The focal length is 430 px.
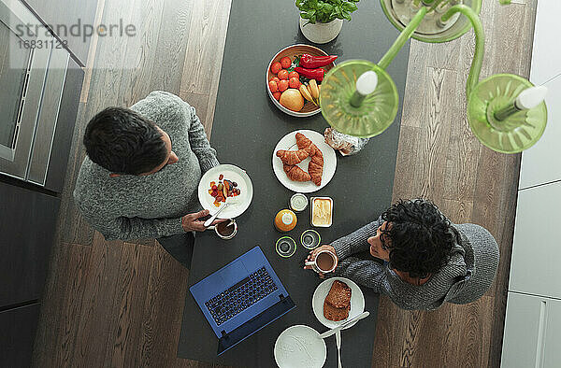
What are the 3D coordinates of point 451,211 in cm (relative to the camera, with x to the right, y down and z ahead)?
(97, 16, 246)

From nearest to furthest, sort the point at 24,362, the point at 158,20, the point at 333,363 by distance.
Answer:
the point at 333,363 → the point at 24,362 → the point at 158,20

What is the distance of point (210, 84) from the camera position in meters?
2.56

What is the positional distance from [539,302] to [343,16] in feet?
5.47

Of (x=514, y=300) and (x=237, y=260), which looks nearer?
(x=237, y=260)

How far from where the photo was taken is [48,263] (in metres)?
2.37

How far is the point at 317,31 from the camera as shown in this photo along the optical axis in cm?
168

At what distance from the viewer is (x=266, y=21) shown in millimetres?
1782

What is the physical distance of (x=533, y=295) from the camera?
217 cm

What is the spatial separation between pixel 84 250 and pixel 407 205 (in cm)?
180

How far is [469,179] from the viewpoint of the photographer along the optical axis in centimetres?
248

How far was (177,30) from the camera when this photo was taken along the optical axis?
8.50ft

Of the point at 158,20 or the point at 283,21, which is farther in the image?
the point at 158,20

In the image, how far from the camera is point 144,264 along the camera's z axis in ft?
7.92

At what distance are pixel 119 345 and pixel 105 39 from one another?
177cm

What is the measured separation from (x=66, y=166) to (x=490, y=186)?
2425mm

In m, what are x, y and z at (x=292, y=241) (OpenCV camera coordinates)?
(0.04, 0.22, 1.66)

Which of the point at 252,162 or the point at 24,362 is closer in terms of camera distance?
the point at 252,162

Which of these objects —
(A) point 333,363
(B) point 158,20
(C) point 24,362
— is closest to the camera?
(A) point 333,363

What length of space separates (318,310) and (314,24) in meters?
1.08

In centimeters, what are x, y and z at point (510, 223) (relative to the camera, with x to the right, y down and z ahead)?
(131, 23, 246)

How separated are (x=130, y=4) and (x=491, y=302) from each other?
8.89 feet

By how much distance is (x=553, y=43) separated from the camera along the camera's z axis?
2.34m
